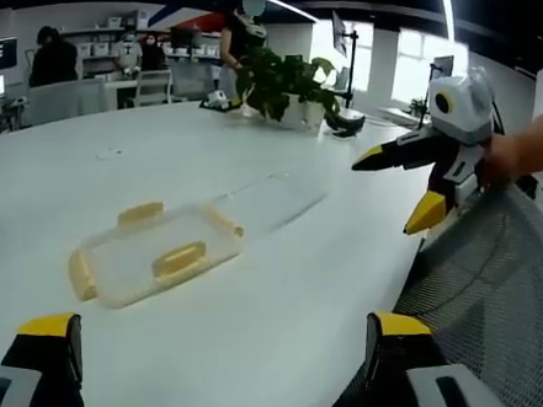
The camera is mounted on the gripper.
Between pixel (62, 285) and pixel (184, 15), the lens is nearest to pixel (62, 285).
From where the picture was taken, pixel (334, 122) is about 99.3 cm away.
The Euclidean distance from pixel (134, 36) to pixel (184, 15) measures 118.6 cm.
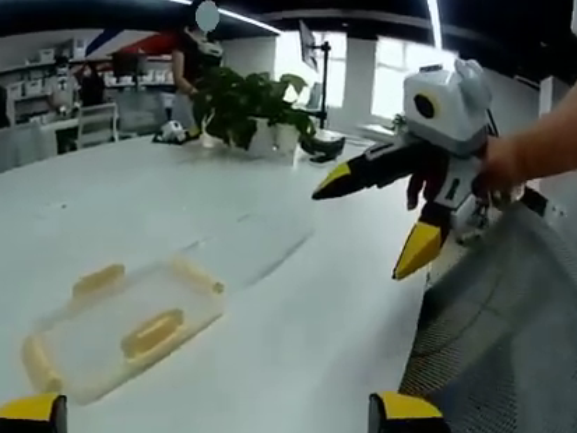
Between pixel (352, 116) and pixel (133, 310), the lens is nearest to pixel (133, 310).
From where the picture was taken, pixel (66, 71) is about 325.0 cm away.
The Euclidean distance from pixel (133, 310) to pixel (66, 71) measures 500.3 cm.
